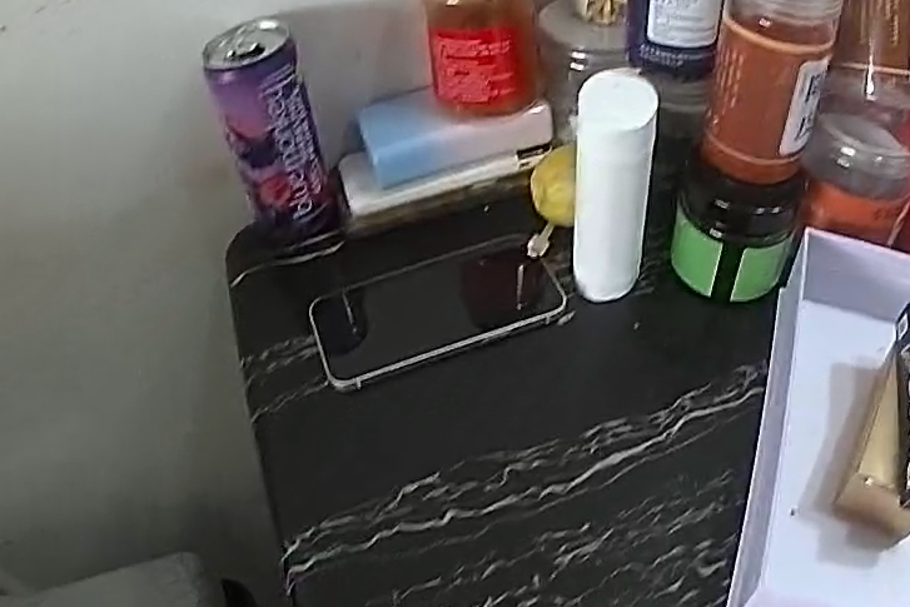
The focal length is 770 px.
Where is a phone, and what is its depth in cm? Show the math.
Pixel: (480, 295)
Edges: (320, 347), (550, 270)
Size in pixels = √((550 − 320)² + (347 − 270)²) = 243 px
Real size ≈ 14.5 cm
Depth = focal length × real size / size in pixels = 770 × 14.5 / 243 = 45.9 cm
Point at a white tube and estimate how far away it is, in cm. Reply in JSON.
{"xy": [618, 104], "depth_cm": 35.8}
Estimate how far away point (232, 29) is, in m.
0.40
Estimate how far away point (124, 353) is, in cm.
56.9
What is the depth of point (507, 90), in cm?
43.5
